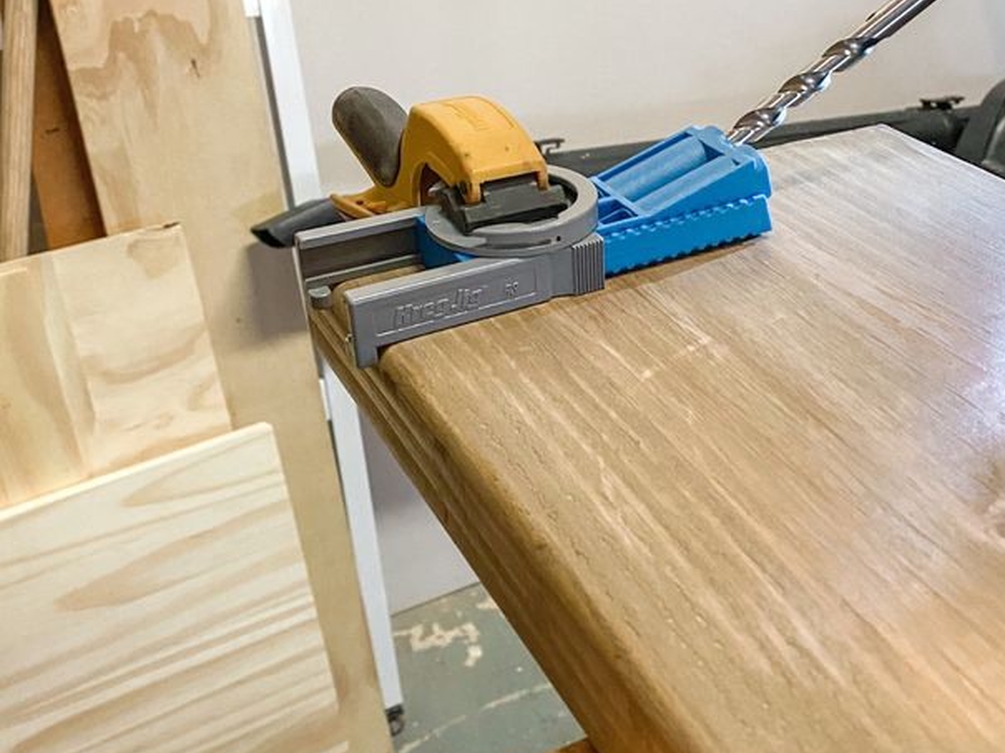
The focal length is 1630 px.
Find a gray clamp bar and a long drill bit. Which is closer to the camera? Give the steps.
Gray clamp bar: at (437, 283), depth: about 49.1 cm
Long drill bit: at (886, 22), depth: about 59.8 cm
Comparison: 49.1 < 59.8
Answer: gray clamp bar
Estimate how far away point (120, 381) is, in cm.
73.5
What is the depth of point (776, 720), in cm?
36.5
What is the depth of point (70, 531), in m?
0.718
